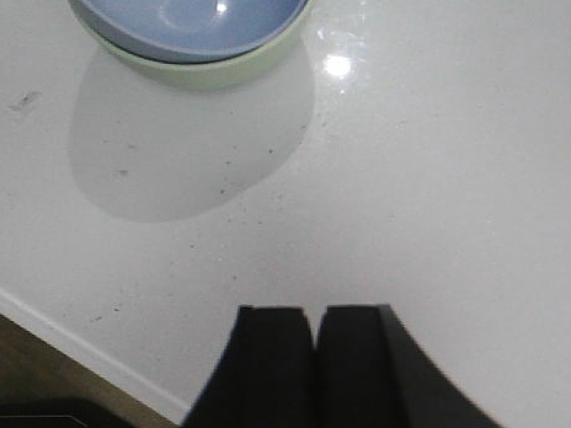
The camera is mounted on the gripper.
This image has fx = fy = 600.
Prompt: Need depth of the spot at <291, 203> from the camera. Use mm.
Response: Approximately 332 mm

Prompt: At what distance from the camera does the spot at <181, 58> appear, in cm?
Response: Approximately 29.0 cm

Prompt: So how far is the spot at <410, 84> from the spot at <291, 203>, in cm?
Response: Approximately 10.3 cm

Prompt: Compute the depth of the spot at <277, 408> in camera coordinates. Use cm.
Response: Approximately 8.6 cm

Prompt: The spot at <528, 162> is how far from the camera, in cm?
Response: Approximately 33.7 cm

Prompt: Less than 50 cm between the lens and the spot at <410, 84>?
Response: Yes

